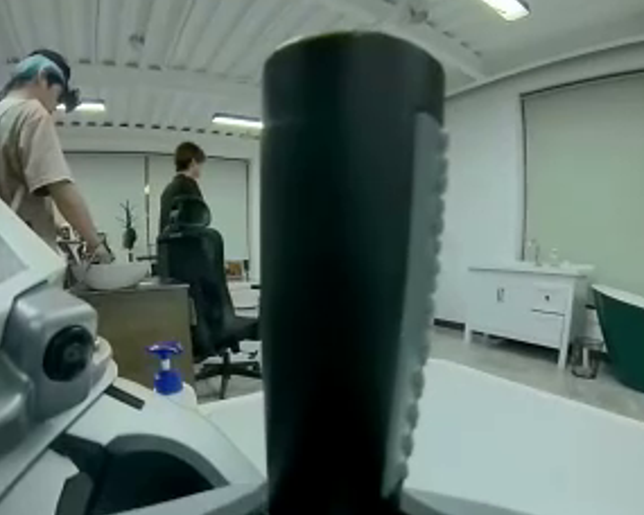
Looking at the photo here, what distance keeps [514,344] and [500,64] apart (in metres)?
2.864

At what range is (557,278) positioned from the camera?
8.107ft

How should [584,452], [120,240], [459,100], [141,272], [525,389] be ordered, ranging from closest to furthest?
[584,452] < [525,389] < [141,272] < [459,100] < [120,240]

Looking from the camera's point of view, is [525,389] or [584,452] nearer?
[584,452]

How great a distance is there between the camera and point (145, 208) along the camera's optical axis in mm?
5033

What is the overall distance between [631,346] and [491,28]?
2880mm

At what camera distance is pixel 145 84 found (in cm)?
343.0

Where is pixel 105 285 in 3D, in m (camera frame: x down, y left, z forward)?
(0.084, 0.812, 1.156)

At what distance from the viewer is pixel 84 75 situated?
3.098 m

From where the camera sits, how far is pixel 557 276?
2.473 metres

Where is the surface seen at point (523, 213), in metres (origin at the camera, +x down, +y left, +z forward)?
(-0.499, -2.039, 3.227)

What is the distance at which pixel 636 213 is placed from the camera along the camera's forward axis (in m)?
2.356

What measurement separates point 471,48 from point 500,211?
1676 mm

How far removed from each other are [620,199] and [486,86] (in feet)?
6.066

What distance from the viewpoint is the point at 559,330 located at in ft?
7.964

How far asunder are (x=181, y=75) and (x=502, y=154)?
3581 millimetres

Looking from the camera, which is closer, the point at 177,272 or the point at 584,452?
the point at 584,452

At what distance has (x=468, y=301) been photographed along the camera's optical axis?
3.173m

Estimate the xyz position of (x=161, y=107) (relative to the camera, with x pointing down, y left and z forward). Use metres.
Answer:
(-2.136, 2.197, 4.432)

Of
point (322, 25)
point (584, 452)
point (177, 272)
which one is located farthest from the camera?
point (322, 25)

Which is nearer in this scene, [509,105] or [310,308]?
[310,308]

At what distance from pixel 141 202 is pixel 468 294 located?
4.777 metres

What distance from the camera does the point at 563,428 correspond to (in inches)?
22.72
